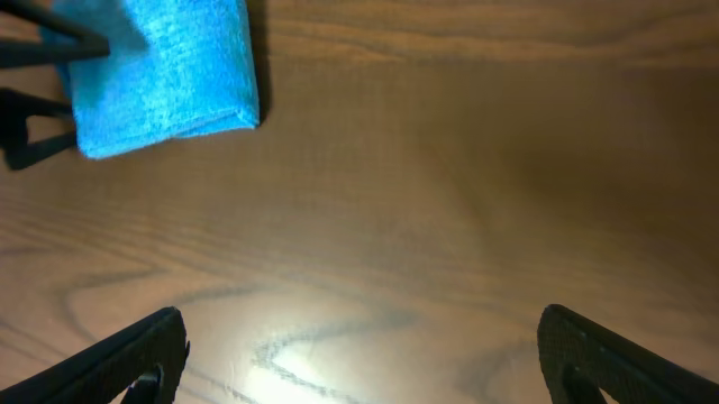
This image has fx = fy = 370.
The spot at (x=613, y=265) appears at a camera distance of 22 cm.
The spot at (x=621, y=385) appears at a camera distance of 7 cm.
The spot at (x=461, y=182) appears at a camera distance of 24 cm.
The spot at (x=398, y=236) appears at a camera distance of 25 cm.
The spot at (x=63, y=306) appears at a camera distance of 30 cm.
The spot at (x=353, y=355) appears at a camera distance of 24 cm.
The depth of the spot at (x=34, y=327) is 30 cm.
